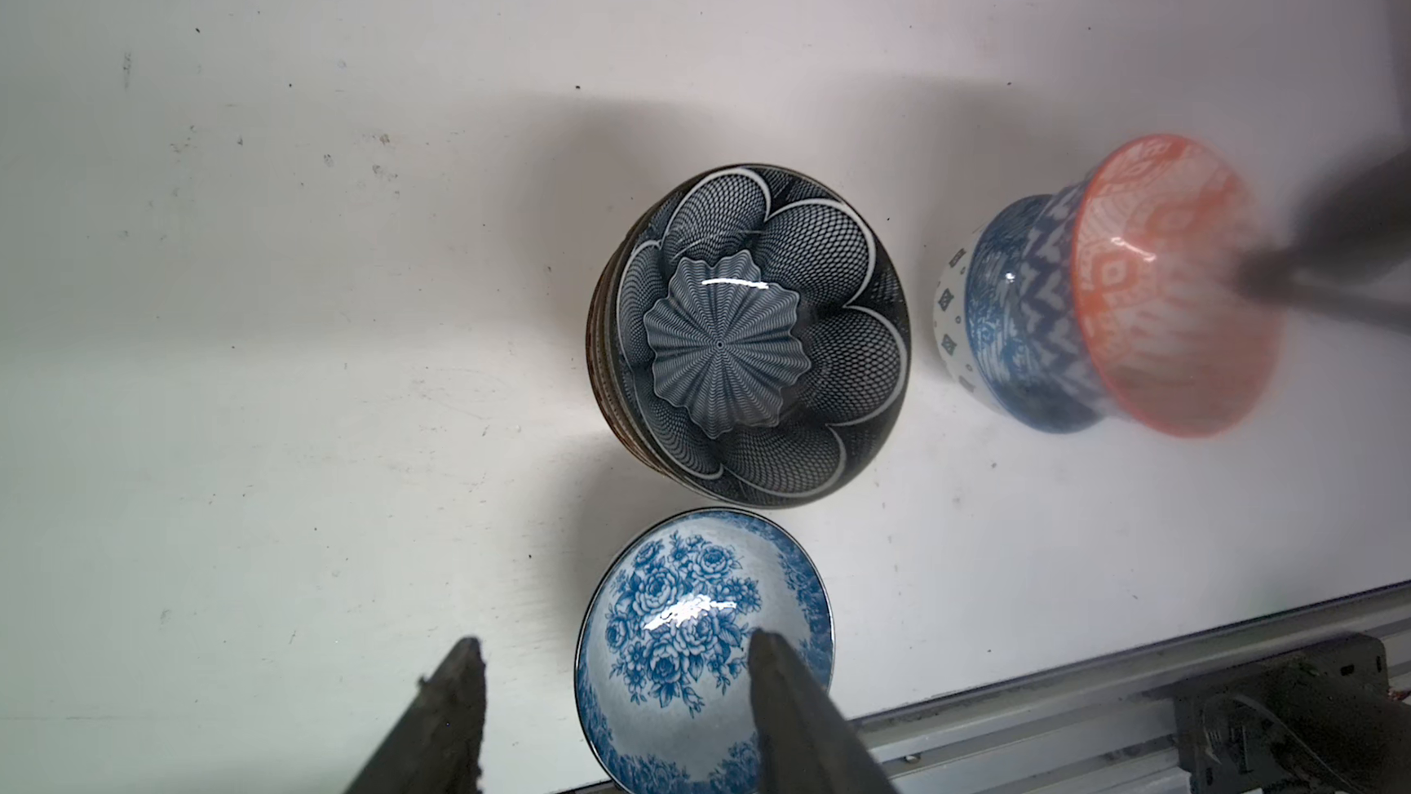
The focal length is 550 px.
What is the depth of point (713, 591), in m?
0.283
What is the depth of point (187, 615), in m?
0.237
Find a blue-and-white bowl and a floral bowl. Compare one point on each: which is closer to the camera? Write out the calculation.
Blue-and-white bowl: pixel (713, 575), depth ≈ 28.2 cm
Floral bowl: pixel (745, 324), depth ≈ 23.8 cm
Compare the depths: 23.8 < 28.2
Answer: floral bowl
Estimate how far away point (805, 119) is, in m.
0.322
